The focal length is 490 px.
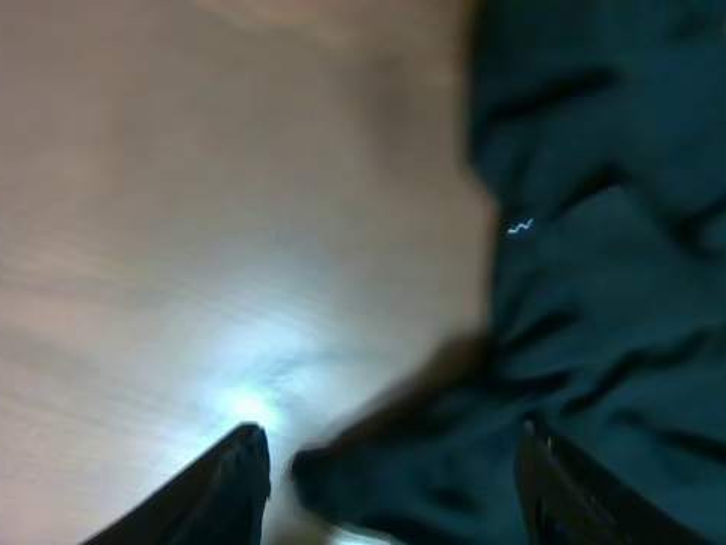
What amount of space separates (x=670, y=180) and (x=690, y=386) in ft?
0.490

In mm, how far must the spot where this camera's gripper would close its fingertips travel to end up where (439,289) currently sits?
238

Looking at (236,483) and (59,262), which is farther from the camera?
(59,262)

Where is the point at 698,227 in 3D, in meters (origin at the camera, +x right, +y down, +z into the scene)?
(0.235, -0.031, 0.329)

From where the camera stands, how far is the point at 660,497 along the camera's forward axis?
353 mm

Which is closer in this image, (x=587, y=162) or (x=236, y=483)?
(x=236, y=483)

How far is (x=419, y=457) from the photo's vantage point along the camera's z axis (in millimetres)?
339

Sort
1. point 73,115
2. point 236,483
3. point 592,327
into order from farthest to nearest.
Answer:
point 592,327, point 73,115, point 236,483

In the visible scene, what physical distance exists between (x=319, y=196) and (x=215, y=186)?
6.5cm

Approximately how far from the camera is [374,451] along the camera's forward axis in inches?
13.27

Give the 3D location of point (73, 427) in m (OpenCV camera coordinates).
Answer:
(-0.186, 0.100, 0.326)

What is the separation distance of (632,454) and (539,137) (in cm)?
24.0

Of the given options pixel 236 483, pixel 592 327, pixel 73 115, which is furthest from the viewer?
pixel 592 327

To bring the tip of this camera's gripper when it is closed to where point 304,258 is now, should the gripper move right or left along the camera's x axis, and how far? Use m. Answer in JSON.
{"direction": "left", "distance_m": 0.042}

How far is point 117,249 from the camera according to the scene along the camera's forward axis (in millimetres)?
314

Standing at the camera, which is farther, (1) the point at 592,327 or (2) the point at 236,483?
(1) the point at 592,327

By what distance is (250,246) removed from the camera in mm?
318

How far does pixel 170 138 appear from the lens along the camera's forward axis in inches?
12.12

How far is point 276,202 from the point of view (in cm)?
31.6

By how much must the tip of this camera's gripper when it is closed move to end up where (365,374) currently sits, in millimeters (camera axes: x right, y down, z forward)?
(-3, 35, 237)

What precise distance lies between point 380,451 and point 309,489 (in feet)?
0.181

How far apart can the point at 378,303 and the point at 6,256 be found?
231mm

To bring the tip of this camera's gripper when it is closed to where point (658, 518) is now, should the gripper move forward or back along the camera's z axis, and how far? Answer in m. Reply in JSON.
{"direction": "back", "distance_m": 0.038}

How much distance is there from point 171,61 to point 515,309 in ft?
0.879

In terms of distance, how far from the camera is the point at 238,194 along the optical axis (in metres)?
0.314

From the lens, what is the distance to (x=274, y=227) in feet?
1.041

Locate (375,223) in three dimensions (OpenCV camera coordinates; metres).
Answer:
(0.009, -0.032, 0.320)
